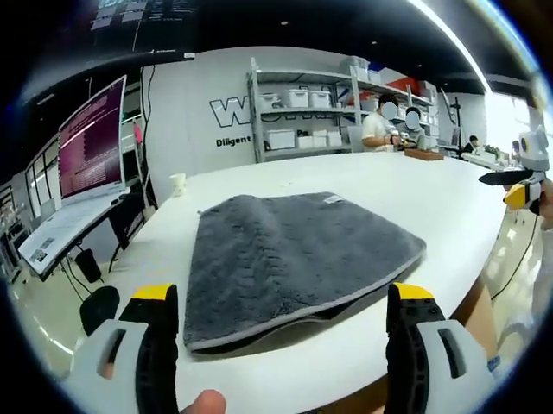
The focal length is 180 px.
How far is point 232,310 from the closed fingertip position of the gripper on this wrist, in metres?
0.077

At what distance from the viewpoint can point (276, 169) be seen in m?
0.936

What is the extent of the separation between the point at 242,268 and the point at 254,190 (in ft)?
1.400

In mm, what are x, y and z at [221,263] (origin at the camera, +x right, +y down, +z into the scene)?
(-81, 80, 239)

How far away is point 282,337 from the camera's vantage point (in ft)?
0.481

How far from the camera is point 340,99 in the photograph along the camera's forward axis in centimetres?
278.8

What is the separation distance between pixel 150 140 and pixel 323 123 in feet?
9.308

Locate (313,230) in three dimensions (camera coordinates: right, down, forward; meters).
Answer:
(0.057, 0.041, 0.307)

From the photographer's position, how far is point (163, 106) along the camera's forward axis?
2.004 meters

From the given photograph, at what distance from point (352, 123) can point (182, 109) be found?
9.654 feet

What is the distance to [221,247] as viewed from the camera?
27.5 centimetres

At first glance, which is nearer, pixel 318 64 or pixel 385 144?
pixel 385 144

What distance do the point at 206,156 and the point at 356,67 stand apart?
2.800 m

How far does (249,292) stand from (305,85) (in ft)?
10.583

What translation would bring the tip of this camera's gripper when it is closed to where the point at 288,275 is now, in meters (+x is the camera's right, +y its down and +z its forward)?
(0.012, 0.026, 0.068)

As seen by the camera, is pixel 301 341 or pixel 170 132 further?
pixel 170 132

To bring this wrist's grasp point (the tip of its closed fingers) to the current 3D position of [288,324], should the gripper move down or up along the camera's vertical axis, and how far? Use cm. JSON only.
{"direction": "down", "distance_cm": 5.6}

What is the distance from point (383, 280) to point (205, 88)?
118.20 inches

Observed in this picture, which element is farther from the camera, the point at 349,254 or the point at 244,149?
the point at 244,149

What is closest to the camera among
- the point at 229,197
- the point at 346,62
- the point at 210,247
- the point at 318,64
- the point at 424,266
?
the point at 424,266

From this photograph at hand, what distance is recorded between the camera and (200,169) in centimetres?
257.3

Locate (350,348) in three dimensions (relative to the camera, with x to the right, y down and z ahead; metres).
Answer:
(0.066, 0.133, 0.122)

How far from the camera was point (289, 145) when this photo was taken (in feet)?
8.280

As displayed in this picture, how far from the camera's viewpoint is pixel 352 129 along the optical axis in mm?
1795

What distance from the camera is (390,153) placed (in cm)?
137.2

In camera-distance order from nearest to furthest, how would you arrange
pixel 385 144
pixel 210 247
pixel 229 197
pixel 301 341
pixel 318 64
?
1. pixel 301 341
2. pixel 210 247
3. pixel 229 197
4. pixel 385 144
5. pixel 318 64

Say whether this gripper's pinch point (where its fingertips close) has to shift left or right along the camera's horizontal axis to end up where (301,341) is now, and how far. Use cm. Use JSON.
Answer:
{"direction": "right", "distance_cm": 2.3}
